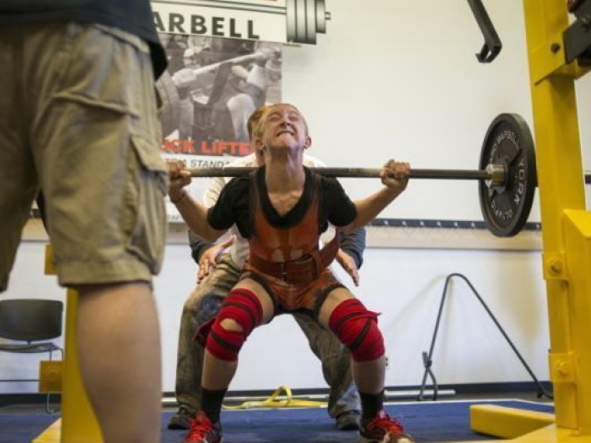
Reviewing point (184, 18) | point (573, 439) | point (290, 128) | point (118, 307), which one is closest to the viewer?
point (118, 307)

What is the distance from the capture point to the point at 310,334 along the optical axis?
2.39 metres

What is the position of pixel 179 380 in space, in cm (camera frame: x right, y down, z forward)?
(-40, 55, 215)

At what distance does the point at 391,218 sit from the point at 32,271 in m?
2.30

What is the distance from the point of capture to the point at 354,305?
1.71m

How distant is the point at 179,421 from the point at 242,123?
90.4 inches

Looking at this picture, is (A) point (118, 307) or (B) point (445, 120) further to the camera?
(B) point (445, 120)

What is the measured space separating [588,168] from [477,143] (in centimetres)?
73

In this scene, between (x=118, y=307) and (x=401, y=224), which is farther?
(x=401, y=224)

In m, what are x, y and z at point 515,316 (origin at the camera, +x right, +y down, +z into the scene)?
(1.49, 0.65, 4.26)

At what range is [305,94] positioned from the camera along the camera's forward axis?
4179 millimetres

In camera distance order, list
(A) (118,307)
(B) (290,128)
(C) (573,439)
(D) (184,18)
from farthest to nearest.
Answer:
1. (D) (184,18)
2. (B) (290,128)
3. (C) (573,439)
4. (A) (118,307)

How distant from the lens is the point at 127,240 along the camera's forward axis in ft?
2.34

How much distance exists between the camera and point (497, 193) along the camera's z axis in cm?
213

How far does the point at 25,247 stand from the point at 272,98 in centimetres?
181

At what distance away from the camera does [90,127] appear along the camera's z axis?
0.72m

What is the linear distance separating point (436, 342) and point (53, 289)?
2.48m

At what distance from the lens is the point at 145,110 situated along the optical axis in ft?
2.51

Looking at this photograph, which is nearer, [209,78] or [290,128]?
[290,128]

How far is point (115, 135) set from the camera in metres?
0.72

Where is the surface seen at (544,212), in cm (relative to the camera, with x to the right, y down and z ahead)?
(70, -3, 176)

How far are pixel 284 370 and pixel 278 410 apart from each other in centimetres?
136

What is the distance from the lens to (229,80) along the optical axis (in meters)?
3.99
